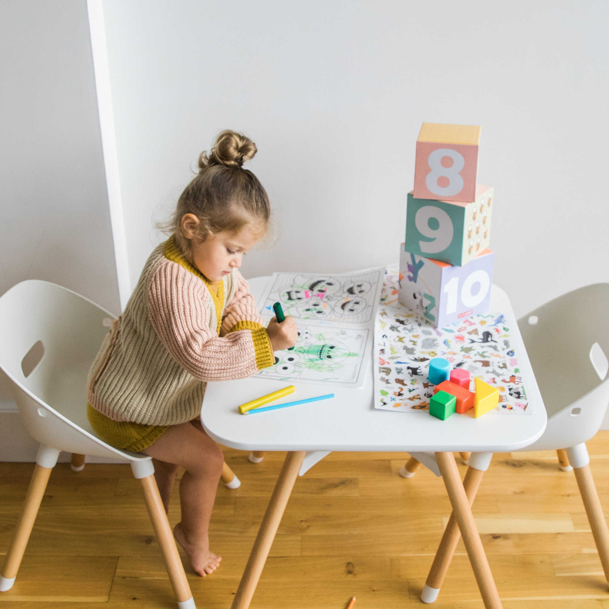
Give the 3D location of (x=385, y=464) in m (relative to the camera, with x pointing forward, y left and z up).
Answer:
(1.79, -0.23, -0.46)

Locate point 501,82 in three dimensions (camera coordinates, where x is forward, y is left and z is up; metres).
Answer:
(1.49, -0.47, 0.53)

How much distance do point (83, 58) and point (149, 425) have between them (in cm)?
80

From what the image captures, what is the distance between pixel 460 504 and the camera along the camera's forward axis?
122cm

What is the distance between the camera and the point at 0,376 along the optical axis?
1732mm

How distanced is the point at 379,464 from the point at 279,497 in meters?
0.64

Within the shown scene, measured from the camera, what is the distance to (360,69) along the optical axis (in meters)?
1.48

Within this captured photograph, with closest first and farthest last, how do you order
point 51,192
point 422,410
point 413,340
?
point 422,410
point 413,340
point 51,192

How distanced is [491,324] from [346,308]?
1.04 ft

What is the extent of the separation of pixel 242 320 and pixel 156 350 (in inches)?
7.3

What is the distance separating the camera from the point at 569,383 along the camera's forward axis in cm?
144

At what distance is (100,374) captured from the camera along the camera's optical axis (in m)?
1.28

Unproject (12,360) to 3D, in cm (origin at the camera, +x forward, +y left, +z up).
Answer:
(129, 60, -12)

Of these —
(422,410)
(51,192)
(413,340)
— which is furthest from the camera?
(51,192)

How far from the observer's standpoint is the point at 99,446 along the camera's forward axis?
1.23 meters

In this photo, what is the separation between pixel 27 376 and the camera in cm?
155

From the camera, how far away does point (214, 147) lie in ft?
3.78

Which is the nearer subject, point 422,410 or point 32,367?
point 422,410

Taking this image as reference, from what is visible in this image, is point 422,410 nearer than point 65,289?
Yes

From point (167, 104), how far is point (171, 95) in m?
0.02

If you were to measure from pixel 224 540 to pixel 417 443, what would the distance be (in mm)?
775

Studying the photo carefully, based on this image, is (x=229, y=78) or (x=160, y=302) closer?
(x=160, y=302)

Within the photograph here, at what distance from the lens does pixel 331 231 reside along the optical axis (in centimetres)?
167
